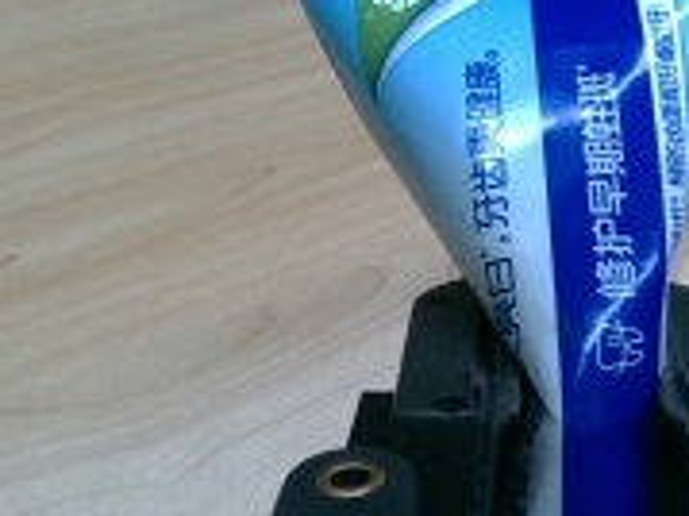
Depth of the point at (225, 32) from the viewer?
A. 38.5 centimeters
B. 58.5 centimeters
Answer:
A
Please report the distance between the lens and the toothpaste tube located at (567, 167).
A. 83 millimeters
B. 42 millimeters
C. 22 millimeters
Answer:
A
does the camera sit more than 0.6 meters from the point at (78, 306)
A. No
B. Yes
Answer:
A
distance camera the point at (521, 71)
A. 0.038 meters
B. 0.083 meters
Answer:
B
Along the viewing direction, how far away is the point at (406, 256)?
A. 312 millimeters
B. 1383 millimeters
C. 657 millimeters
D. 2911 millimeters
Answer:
A
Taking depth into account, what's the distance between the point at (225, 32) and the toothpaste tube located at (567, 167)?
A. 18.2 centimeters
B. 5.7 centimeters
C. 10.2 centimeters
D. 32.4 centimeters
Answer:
D
